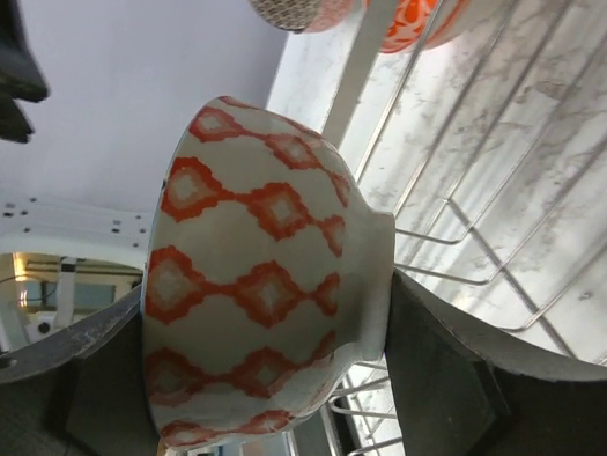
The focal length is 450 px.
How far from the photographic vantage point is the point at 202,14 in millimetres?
669

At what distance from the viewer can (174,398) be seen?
10.5 cm

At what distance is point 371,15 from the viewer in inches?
7.79

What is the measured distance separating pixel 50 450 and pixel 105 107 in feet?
2.533

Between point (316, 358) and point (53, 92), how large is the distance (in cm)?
75.5

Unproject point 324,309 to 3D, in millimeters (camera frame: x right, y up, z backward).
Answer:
(5, -20, -112)

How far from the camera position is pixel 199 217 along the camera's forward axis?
10.2cm

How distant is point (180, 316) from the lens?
0.100 m

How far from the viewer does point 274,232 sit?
10.6 cm

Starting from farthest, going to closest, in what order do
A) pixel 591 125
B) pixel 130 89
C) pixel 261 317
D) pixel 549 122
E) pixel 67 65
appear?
pixel 130 89
pixel 67 65
pixel 549 122
pixel 591 125
pixel 261 317

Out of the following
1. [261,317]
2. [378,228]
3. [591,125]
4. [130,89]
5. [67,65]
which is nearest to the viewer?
[261,317]

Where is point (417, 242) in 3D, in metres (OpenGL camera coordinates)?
(0.083, -0.010, -0.335)

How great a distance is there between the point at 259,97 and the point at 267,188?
72.2cm

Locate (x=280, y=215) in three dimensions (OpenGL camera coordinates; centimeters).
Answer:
(-0.6, 0.3, -10.8)

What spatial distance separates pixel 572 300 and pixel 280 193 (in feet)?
0.586

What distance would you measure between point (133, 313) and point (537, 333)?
211mm

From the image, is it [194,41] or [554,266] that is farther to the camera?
[194,41]

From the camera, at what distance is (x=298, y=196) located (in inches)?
4.44

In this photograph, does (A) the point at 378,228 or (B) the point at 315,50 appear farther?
(B) the point at 315,50

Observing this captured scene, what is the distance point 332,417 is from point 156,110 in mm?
578

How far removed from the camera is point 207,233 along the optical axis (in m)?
0.101

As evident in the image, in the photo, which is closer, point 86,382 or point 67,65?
point 86,382

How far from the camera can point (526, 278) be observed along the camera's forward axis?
9.65 inches
